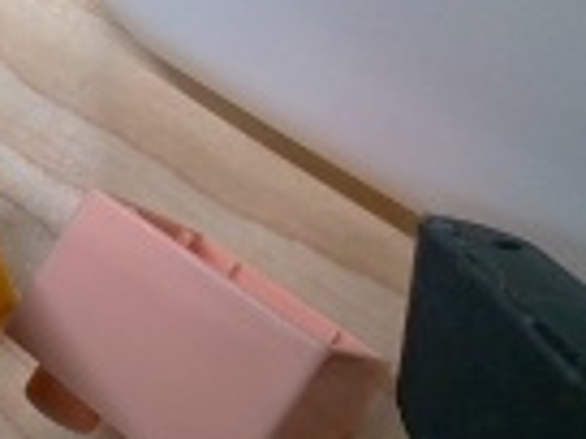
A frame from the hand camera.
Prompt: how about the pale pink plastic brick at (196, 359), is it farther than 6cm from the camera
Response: yes

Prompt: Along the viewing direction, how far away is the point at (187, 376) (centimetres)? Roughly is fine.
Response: 9

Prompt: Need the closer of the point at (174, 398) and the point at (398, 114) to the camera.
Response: point at (174, 398)

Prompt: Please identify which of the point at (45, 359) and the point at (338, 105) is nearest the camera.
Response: point at (45, 359)

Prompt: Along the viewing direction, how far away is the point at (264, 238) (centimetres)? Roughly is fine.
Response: 14

